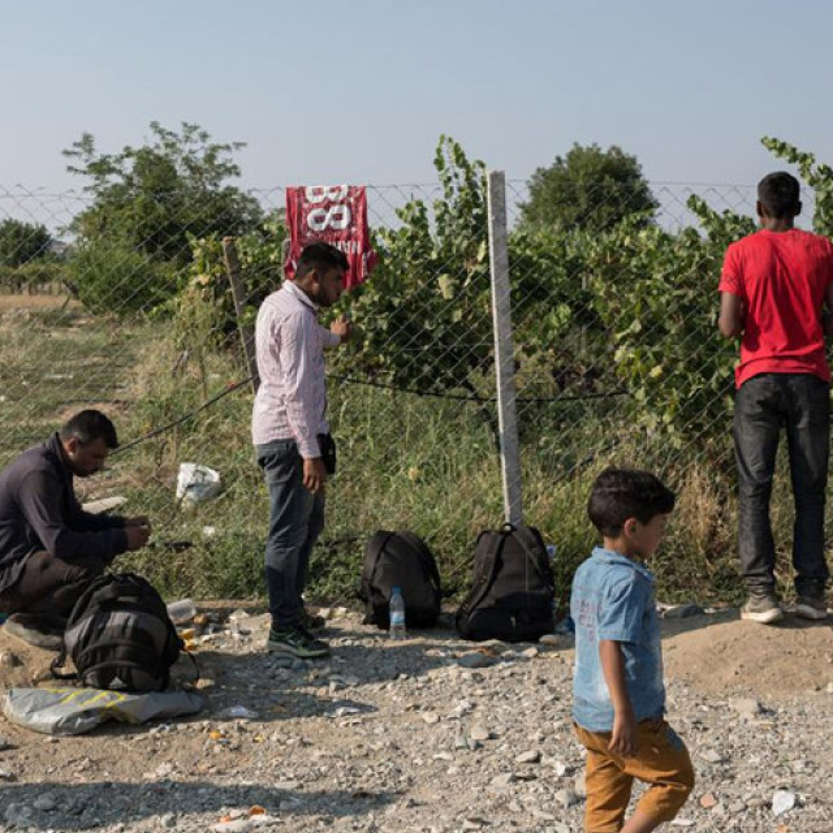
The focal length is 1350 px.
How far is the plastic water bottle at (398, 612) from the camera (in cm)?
605.5
